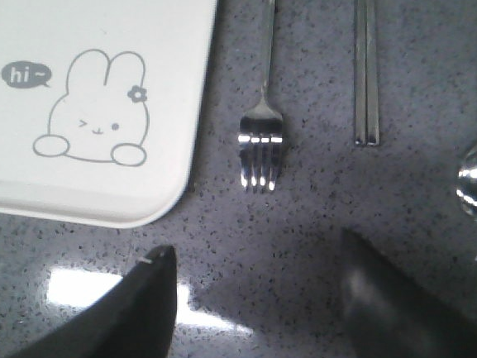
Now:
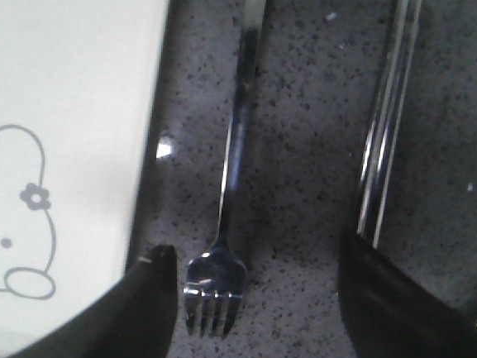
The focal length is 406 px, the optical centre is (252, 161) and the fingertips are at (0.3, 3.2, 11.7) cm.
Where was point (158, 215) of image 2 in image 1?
[218, 103]
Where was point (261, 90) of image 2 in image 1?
[281, 18]
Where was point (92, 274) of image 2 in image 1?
[172, 145]
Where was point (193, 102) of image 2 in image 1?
[238, 30]
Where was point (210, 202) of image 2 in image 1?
[253, 92]
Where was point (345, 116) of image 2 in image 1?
[339, 29]
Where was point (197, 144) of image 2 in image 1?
[242, 54]
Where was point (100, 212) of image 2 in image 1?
[179, 100]
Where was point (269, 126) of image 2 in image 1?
[288, 39]
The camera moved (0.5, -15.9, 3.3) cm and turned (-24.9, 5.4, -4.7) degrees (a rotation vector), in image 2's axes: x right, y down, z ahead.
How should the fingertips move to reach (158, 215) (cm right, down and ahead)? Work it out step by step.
In image 1: (218, 103)
Lens distortion: small
Corrected for the turn = (218, 103) rotated by (24.9, -5.4, 4.7) degrees = (183, -110)
Shift in y = -110 - 215 = -325 px
Pixels from centre = -110 - 161 = -271 px
Depth = (focal length * move down - pixels from centre * move ahead) / shift = (406 * (-15.9) - (-271) * 3.3) / (-325) = (-6455.4 - (-894.3)) / (-325) = -5561.1 / (-325) = 17.1 cm
Right of the camera = (x - centre x) * depth / focal length = (158 - 252) * 17.1 / 406 = -4.0 cm
Down from the camera = (y - centre y) * depth / focal length = (215 - 161) * 17.1 / 406 = 2.3 cm
Offset = (right, down, depth) - fingertips = (-4.0, 2.3, 17.1) - (0.3, 3.2, 11.7) = (-4.3, -0.9, 5.4) cm
Between the fingers? no
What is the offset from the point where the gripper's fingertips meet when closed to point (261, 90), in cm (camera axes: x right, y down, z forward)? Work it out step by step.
In image 1: (281, 18)
Lens distortion: small
Corrected for the turn = (281, 18) rotated by (24.9, -5.4, 4.7) degrees = (269, -231)
Shift in y = -231 - 90 = -321 px
Pixels from centre = -231 - 161 = -392 px
Depth = (focal length * move down - pixels from centre * move ahead) / shift = (406 * (-15.9) - (-392) * 3.3) / (-321) = (-6455.4 - (-1293.6)) / (-321) = -5161.8 / (-321) = 16.1 cm
Right of the camera = (x - centre x) * depth / focal length = (261 - 252) * 16.1 / 406 = 0.4 cm
Down from the camera = (y - centre y) * depth / focal length = (90 - 161) * 16.1 / 406 = -2.8 cm
Offset = (right, down, depth) - fingertips = (0.4, -2.8, 16.1) - (0.3, 3.2, 11.7) = (0.1, -6.0, 4.4) cm
Between the fingers? no
